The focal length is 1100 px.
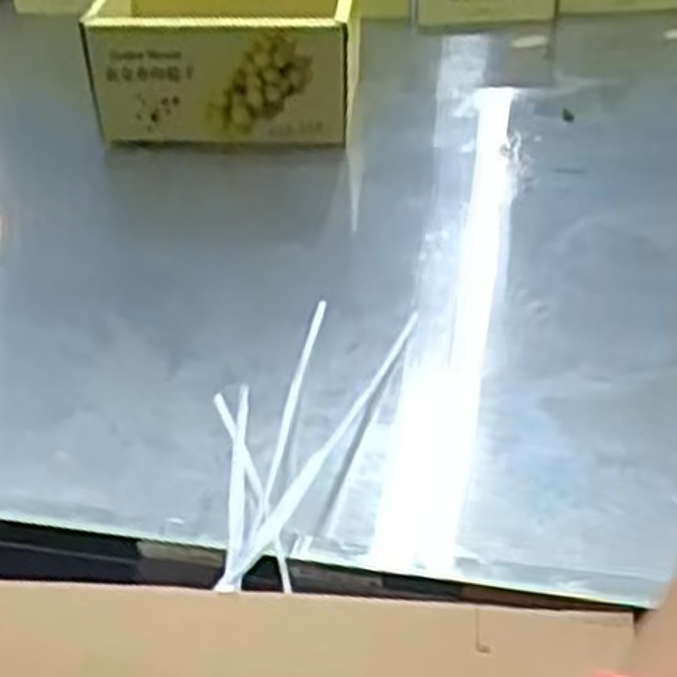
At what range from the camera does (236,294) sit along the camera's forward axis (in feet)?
2.671

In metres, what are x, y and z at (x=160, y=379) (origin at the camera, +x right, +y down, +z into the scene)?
(-0.121, 0.028, 0.741)

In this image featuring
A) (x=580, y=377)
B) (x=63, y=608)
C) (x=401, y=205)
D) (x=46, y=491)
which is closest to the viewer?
(x=63, y=608)

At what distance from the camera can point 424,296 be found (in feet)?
2.691

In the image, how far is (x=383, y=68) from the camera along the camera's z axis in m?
1.118

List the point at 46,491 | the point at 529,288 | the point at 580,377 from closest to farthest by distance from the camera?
the point at 46,491 → the point at 580,377 → the point at 529,288

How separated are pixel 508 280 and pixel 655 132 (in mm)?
261

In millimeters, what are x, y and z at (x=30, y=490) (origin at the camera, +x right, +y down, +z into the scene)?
(-180, 88, 628)

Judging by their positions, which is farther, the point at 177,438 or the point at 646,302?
the point at 646,302

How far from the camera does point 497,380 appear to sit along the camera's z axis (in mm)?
718

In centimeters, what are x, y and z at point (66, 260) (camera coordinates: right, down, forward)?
(-21.0, -6.0, 84.2)

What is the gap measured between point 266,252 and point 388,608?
504 millimetres

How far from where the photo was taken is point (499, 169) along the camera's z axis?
3.419 feet

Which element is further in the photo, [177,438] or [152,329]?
[152,329]

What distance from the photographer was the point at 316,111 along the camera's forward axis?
1000mm

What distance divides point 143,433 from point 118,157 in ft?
1.355

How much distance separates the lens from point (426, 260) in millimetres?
853

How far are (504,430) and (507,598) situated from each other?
158 mm

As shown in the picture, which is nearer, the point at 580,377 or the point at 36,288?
the point at 580,377

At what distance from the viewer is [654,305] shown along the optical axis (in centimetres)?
79.0

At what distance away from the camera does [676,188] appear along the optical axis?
88.8 cm

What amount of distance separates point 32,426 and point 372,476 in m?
0.222

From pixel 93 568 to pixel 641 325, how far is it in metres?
0.405
